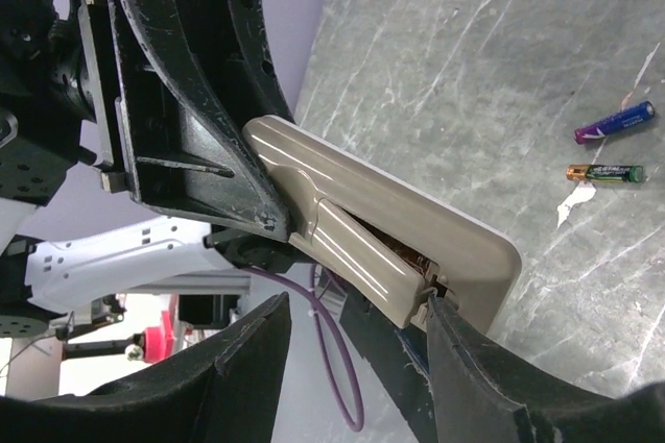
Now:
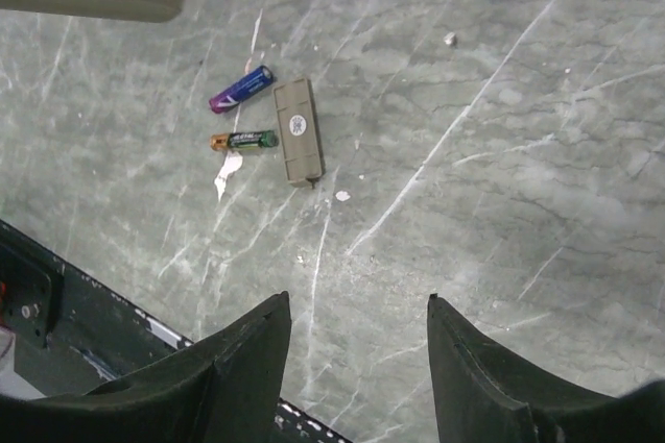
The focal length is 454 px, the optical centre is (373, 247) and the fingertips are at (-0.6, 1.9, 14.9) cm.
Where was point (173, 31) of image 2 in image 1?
[550, 62]
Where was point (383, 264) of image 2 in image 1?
out of view
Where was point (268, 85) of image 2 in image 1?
[647, 121]
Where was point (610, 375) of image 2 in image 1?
out of view
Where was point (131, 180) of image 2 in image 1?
[473, 192]
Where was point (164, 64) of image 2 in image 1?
[532, 92]
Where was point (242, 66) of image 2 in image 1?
[619, 99]
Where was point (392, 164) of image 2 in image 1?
out of view
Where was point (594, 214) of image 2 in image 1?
out of view
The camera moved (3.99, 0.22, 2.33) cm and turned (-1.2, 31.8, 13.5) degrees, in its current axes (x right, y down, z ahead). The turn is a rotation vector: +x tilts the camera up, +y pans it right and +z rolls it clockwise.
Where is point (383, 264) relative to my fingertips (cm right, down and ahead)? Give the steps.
Match in image 1: out of view, so can't triangulate
Depth by eye ≈ 24.2 cm
Right of the camera = (x − centre x) × depth / focal length = (383 − 373) × 24.2 / 454 = 0.5 cm
Down from the camera = (y − centre y) × depth / focal length = (264 − 247) × 24.2 / 454 = 0.9 cm
Offset = (right, down, depth) − fingertips = (0.5, 0.9, 24.2) − (-0.6, 1.9, 14.9) = (1.1, -1.0, 9.3) cm
Between the fingers? no
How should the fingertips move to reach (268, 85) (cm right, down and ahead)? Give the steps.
Match in image 1: (647, 121)
Lens distortion: small
Without the rotation = (647, 121) rotated by (1.2, -31.8, -13.5) degrees = (338, 102)
Disparity in x = 338 − 268 = 70 px
Pixels from centre = 338 − 373 = -35 px
Depth = (focal length × move right − pixels from centre × move ahead) / disparity = (454 × 3.99 − (-35) × 2.33) / 70 = (1811.46 − (-81.55)) / 70 = 1893.01 / 70 = 27.0 cm
Right of the camera = (x − centre x) × depth / focal length = (268 − 373) × 27.0 / 454 = -6.2 cm
Down from the camera = (y − centre y) × depth / focal length = (85 − 247) × 27.0 / 454 = -9.6 cm
Offset = (right, down, depth) − fingertips = (-6.2, -9.6, 27.0) − (-0.6, 1.9, 14.9) = (-5.6, -11.5, 12.1) cm
Between the fingers? no
